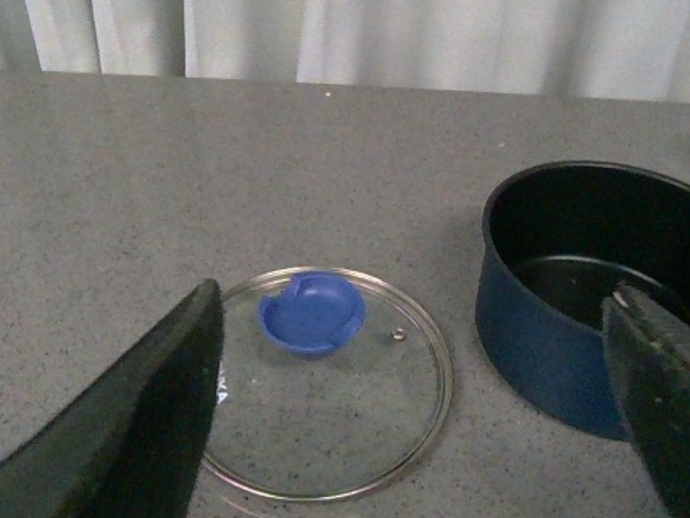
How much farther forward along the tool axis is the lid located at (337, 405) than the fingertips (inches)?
6.8
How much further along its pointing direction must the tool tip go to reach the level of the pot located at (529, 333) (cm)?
17.5
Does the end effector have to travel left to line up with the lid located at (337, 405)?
yes
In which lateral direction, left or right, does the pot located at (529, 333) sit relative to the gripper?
right
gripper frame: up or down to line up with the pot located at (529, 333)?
down
